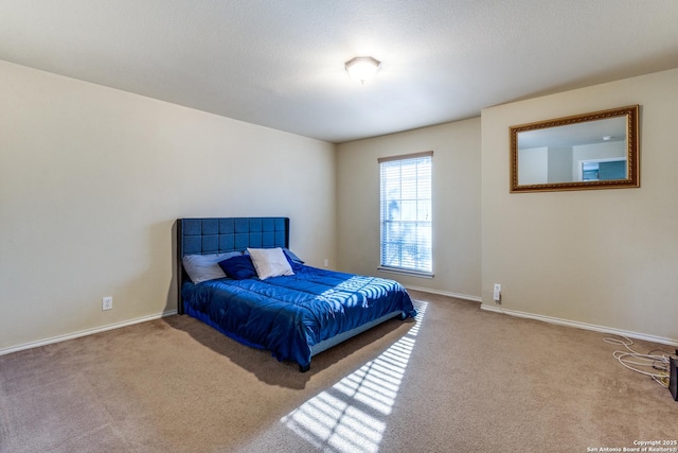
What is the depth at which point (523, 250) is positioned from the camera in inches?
136

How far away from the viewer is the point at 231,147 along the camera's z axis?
13.4ft

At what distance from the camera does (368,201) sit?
5.18 m

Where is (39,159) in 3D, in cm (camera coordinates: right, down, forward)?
(-267, -59, 270)

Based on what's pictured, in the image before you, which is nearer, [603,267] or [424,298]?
[603,267]

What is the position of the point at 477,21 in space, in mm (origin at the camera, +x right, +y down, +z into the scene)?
(927, -1370, 2031)

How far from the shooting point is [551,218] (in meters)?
3.28

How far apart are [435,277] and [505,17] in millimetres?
3266

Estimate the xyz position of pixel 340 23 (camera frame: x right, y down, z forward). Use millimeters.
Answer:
(11, -1371, 2053)

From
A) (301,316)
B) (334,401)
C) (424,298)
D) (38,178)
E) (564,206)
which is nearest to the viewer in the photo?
(334,401)

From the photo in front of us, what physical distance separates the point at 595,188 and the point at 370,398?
2.98 meters

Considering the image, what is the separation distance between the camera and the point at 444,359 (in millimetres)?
2461

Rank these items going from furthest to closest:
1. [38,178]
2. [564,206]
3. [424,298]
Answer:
[424,298]
[564,206]
[38,178]

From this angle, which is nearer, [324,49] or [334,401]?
[334,401]

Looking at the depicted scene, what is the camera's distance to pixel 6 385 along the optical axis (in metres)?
2.06

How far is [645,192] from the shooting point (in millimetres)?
2805

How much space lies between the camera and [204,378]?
7.16 feet

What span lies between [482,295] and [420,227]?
4.26ft

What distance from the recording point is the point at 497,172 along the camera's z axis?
3627mm

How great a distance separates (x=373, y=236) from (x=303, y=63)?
10.2 feet

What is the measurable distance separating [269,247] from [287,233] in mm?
399

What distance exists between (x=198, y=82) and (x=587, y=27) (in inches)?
125

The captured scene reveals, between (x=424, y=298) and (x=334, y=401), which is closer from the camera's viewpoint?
(x=334, y=401)
